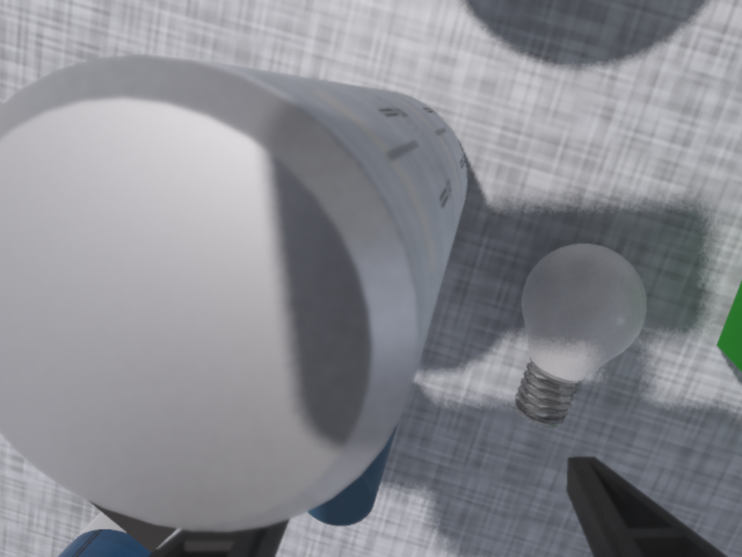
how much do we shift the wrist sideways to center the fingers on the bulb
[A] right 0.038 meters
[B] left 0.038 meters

A

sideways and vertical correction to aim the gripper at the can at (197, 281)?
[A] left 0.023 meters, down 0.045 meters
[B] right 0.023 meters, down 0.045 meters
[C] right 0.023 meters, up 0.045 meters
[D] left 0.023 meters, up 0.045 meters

D

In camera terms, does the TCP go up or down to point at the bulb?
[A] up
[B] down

A

